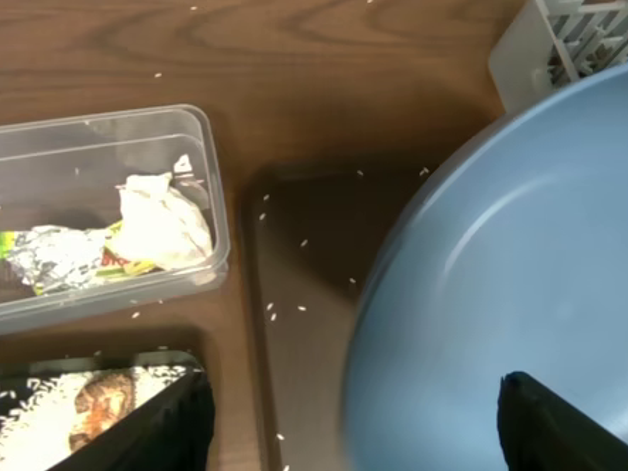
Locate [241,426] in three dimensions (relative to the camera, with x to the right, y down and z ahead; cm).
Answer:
(-5.7, 15.3, 37.6)

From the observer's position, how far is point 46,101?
461 millimetres

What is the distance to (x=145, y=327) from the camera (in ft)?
1.308

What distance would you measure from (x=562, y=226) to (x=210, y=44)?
0.426 metres

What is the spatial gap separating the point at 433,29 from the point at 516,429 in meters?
0.518

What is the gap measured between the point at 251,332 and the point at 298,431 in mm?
89

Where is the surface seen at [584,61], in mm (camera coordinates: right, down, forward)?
(306, -197, 490)

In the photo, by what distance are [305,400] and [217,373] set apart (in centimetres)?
7.6

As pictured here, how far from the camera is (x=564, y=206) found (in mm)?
168

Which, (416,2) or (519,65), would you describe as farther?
(416,2)

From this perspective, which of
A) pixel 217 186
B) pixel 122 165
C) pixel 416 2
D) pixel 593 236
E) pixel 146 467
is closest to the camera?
pixel 146 467

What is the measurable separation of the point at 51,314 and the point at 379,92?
1.184ft

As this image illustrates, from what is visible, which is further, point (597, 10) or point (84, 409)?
point (597, 10)

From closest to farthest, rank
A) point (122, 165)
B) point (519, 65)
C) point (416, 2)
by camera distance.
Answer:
point (122, 165) → point (519, 65) → point (416, 2)

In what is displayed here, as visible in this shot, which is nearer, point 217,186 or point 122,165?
point 217,186

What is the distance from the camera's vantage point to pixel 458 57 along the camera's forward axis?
19.84 inches

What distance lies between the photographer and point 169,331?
15.69 inches

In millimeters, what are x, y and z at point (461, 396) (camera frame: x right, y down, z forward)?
(59, 65, 180)

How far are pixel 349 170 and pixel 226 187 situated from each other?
0.387 ft

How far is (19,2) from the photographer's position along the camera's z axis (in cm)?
49.4

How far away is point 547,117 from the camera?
0.135 meters

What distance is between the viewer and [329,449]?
0.372 meters

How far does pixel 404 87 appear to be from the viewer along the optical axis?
0.487 metres
